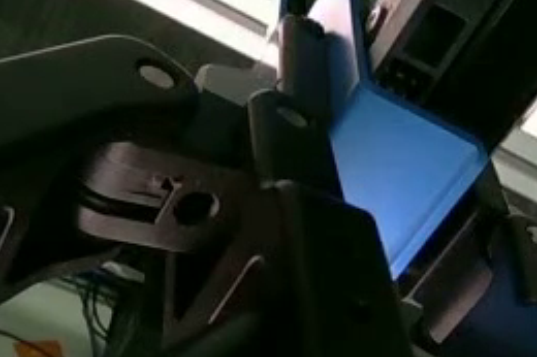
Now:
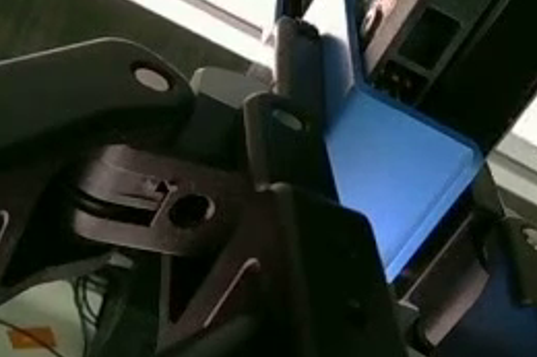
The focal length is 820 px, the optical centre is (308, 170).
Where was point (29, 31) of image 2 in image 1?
[38, 38]
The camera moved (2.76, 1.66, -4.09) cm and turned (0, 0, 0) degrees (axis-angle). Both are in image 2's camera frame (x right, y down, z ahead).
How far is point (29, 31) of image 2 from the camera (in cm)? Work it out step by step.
Match in image 1: (38, 38)
Lens distortion: small
Corrected for the turn = (38, 38) rotated by (0, 0, 0) degrees = (38, 38)
Shift in x = 38 − 29 = 9 px, too small to triangulate
Estimated depth ≈ 137.1 cm
